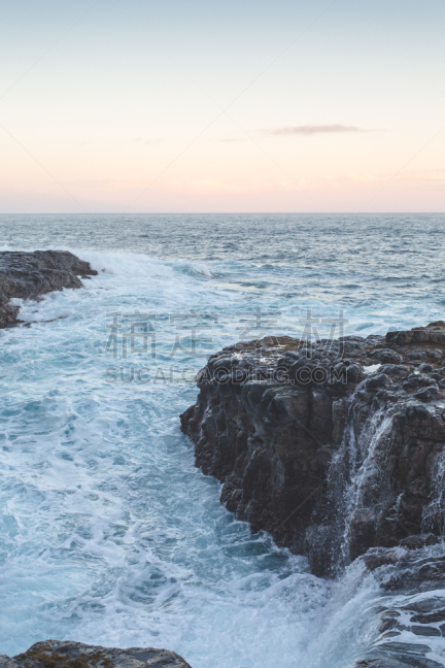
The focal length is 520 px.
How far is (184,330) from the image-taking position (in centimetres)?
1961

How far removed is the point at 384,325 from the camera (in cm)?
1858

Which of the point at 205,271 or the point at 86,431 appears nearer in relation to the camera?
the point at 86,431

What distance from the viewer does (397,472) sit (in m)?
7.03

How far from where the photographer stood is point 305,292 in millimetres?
26899

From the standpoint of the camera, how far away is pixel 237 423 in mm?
9602

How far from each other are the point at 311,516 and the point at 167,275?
25.8m

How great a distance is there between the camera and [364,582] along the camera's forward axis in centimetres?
657

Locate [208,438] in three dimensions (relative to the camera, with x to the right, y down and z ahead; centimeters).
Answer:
(-29, 215, 1064)

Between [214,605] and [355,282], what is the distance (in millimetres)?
24318

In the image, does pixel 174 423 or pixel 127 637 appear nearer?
pixel 127 637

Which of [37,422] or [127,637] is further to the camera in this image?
[37,422]

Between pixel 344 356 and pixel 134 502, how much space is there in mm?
4729

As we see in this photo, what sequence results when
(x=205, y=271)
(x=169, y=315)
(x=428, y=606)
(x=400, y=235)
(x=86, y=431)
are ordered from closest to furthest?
(x=428, y=606), (x=86, y=431), (x=169, y=315), (x=205, y=271), (x=400, y=235)

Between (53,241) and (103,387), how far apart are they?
4851 cm

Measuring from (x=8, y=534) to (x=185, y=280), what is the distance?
23504 mm

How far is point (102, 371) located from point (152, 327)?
5.03m

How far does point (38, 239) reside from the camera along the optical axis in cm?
6096

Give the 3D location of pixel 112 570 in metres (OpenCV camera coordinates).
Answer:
(-1.63, 3.51, 7.62)

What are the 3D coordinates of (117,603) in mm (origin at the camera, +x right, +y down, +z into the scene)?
(-1416, 3649, 6936)

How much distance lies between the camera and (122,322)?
20.7m

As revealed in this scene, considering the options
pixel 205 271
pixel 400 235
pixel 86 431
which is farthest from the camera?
pixel 400 235

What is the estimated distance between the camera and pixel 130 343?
18.0m
